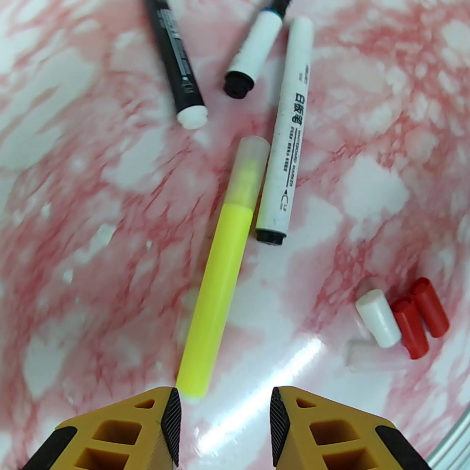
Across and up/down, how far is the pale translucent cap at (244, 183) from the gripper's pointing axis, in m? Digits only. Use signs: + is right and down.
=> 0.02, -0.04
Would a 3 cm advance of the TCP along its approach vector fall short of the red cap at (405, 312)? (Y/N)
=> Y
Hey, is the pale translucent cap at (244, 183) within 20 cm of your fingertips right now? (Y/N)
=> Y
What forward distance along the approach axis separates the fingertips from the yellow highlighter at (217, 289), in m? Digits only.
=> 0.06
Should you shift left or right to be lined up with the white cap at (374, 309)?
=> right
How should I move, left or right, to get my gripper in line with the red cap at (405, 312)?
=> right
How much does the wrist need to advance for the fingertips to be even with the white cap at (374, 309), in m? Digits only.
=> 0.05
